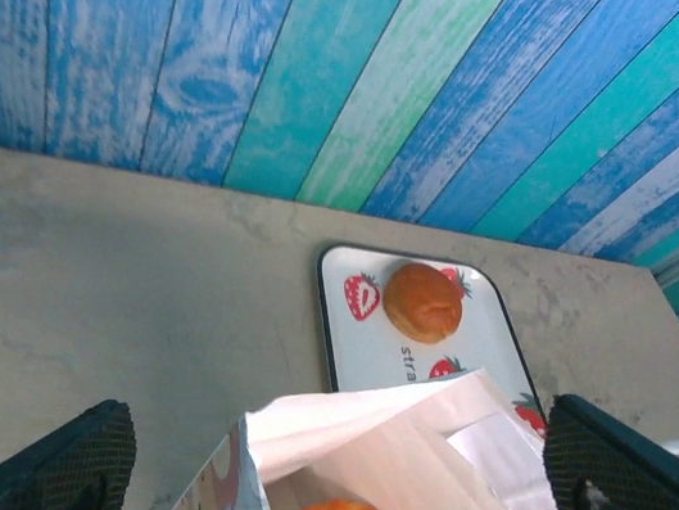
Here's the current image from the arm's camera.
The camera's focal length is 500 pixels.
Could you work out the distance between the bun at (422, 302) and the bag at (437, 456)? -> 28.7 centimeters
Could you work out the distance between the point at (543, 68) and the point at (354, 477)? -> 46.2 centimeters
Could you work out the distance between the point at (643, 461) and the point at (425, 36)? -> 49.3 centimeters
Could you work out the distance between the point at (158, 10) and the point at (284, 247)? -> 26.7 centimeters
What depth does the camera see the point at (643, 461) at? -> 6.7 centimeters
Depth estimate for the bag at (437, 456), please. -> 27.4 centimeters
Which of these two is further from the camera: the point at (45, 427), the bun at (422, 302)? -> The bun at (422, 302)
